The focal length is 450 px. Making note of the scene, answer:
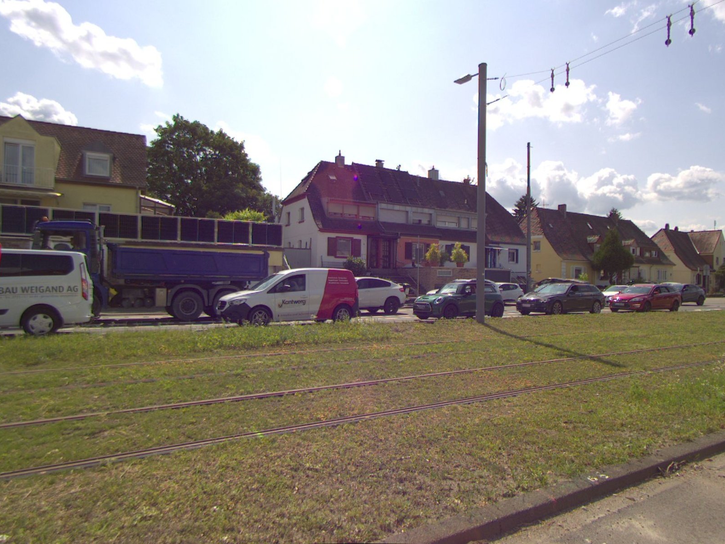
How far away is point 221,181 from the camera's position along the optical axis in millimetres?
40837

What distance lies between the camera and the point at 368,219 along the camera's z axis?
3560 cm

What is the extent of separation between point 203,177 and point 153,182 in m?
7.01

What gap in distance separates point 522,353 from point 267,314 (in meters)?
6.92

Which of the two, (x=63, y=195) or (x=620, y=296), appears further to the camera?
(x=63, y=195)

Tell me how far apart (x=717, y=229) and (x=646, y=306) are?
6324cm

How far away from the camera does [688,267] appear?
206 ft

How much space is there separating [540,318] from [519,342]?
5.90 meters

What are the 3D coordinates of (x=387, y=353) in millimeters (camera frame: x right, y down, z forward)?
(498, 1547, 8826)

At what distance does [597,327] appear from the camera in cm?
1399

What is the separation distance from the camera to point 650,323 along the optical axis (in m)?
15.8

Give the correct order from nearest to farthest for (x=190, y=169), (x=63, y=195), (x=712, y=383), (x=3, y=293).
(x=712, y=383)
(x=3, y=293)
(x=63, y=195)
(x=190, y=169)

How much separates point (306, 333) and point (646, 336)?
9.29 metres

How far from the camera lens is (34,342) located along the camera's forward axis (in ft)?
27.6

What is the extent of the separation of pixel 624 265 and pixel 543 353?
5273cm

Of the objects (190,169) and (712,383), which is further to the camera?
(190,169)

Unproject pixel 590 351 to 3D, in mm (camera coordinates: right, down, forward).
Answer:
(4880, 1628, 9513)

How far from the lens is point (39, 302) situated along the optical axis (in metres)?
10.3

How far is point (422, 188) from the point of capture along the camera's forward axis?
4198 cm

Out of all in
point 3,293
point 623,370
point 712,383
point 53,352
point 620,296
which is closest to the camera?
point 712,383

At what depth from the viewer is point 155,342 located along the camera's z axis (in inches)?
360

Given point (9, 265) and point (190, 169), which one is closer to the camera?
point (9, 265)

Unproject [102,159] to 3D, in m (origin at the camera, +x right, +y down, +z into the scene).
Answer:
(-15.05, -6.24, 25.93)
